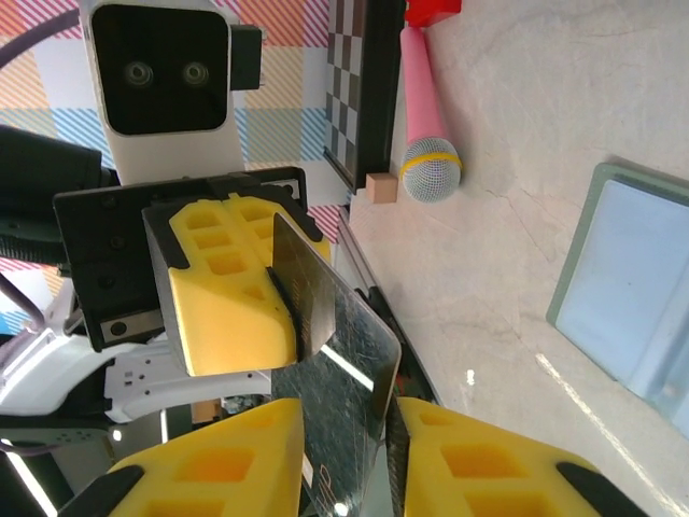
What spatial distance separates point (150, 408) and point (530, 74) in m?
0.464

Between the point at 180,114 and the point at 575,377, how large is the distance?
26.3 cm

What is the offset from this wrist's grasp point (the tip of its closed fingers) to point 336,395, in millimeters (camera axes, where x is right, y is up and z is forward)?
(-2, 4, 3)

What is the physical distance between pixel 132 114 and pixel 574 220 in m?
0.237

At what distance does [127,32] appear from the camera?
0.130m

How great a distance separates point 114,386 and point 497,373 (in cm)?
38.2

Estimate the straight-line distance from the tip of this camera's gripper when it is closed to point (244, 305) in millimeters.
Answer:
38

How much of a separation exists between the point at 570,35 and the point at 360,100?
27.3 centimetres

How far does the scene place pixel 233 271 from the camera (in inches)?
4.79

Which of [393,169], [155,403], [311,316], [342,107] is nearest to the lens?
[311,316]

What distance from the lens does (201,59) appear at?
0.145 meters

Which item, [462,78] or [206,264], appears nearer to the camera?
[206,264]

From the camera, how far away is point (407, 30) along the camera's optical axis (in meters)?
0.402

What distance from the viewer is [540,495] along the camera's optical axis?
0.056m

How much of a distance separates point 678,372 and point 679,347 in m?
0.011

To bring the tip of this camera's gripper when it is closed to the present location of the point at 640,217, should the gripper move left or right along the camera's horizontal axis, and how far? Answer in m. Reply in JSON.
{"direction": "right", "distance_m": 0.142}

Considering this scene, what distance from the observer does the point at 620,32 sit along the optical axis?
0.691 feet

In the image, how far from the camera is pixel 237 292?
112 millimetres

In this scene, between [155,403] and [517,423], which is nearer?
[517,423]

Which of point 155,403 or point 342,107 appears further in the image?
point 342,107

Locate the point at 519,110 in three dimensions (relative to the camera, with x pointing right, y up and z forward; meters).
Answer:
(0.123, 0.102, 0.288)

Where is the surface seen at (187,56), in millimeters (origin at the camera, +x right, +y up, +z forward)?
(-52, 69, 143)

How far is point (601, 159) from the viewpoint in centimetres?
22.8

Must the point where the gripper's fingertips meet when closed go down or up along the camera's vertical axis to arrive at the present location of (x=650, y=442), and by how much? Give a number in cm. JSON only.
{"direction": "down", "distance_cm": 5.8}

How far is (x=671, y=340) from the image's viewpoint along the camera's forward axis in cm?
18.9

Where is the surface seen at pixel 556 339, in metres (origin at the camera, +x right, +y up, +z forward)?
(0.141, -0.052, 0.273)

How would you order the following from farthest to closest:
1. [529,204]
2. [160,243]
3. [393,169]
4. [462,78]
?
[393,169], [462,78], [529,204], [160,243]
